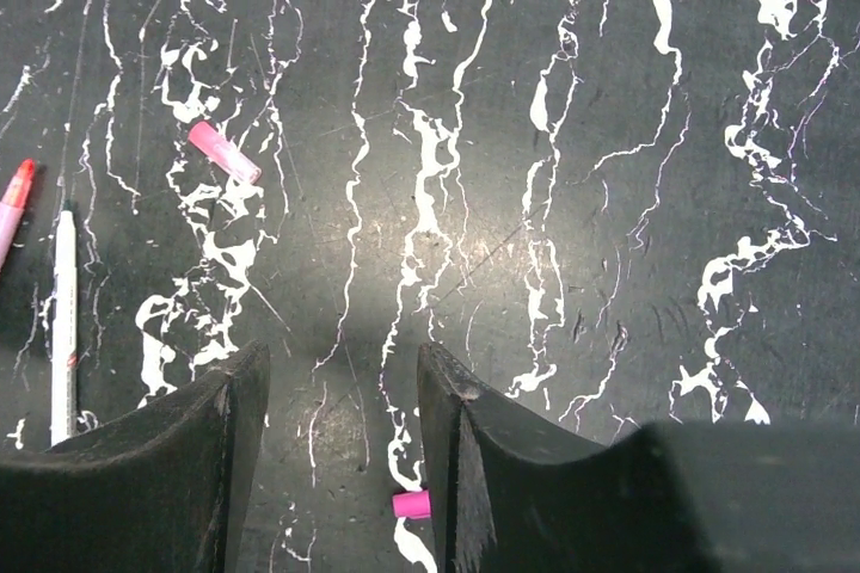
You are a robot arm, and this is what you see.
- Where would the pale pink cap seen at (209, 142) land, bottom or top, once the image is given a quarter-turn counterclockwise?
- Bottom
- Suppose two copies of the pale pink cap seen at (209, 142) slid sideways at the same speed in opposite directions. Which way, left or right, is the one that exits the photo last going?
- Right
